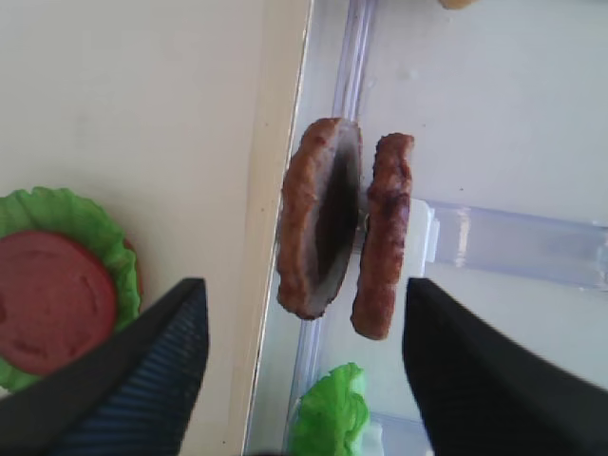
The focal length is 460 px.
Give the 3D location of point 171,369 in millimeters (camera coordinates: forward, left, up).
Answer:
(93, 27, -31)

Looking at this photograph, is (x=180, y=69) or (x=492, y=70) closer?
(x=492, y=70)

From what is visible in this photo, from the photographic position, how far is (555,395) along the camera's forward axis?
2.67 inches

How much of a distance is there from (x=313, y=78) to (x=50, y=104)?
0.526ft

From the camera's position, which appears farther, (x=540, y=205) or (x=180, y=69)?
(x=180, y=69)

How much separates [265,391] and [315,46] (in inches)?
8.01

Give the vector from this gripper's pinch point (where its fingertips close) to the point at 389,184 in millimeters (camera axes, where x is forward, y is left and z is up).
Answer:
(46, -30, 36)

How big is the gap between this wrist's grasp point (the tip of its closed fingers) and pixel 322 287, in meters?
0.08

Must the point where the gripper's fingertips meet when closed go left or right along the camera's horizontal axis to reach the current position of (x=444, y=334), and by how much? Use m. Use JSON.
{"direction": "right", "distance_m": 0.028}

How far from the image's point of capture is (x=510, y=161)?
0.822ft

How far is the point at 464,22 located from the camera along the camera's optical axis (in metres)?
0.25

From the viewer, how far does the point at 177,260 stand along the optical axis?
0.914 feet

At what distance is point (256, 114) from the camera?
0.27 metres

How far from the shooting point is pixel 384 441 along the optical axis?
0.892ft

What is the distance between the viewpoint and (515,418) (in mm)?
64

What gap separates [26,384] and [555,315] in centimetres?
30.0

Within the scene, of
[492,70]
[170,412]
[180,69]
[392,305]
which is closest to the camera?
[170,412]

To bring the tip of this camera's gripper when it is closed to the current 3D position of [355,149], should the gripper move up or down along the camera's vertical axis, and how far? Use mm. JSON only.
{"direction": "up", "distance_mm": 56}

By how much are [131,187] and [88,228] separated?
3.5 cm

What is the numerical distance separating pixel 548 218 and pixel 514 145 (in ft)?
0.14

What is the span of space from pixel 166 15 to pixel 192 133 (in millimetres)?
69

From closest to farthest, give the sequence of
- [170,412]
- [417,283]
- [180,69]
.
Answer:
[170,412], [417,283], [180,69]

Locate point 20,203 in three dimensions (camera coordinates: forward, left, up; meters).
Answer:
(0.266, 0.163, 0.005)

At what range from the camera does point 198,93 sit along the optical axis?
0.27 meters

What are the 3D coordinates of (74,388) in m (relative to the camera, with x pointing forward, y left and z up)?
(0.070, 0.034, -0.026)

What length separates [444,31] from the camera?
0.25 metres

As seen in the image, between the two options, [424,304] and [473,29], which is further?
[473,29]
